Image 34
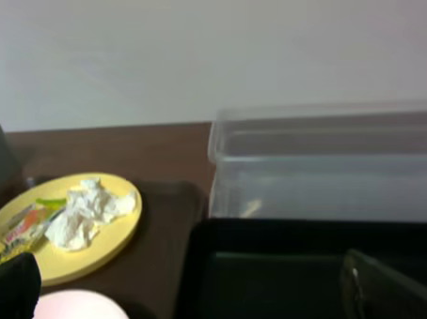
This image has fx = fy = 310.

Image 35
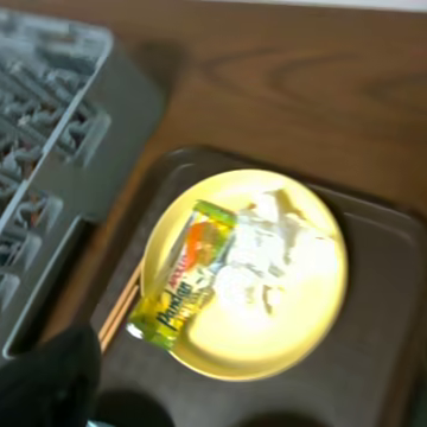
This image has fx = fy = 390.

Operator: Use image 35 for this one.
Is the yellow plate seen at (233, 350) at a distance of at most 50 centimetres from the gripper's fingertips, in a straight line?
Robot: yes
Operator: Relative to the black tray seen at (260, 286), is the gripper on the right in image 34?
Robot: no
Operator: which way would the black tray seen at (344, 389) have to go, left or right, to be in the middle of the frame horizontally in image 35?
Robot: left
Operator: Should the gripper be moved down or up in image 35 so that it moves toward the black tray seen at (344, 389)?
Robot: down
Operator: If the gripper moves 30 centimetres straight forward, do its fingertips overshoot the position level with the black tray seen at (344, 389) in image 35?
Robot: yes
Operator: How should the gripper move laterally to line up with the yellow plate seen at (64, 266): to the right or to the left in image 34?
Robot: left
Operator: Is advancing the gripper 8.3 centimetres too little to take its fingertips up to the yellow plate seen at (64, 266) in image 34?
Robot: yes
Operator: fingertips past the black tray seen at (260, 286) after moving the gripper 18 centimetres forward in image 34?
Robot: yes
